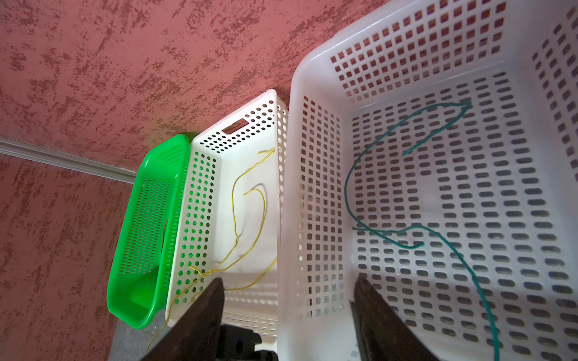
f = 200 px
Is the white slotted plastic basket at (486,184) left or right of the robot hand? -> Pretty sure it's right.
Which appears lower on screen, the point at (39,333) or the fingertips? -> The point at (39,333) is lower in the photo.
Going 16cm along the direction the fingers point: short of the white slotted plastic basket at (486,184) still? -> No
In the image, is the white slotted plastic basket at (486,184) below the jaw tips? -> No.
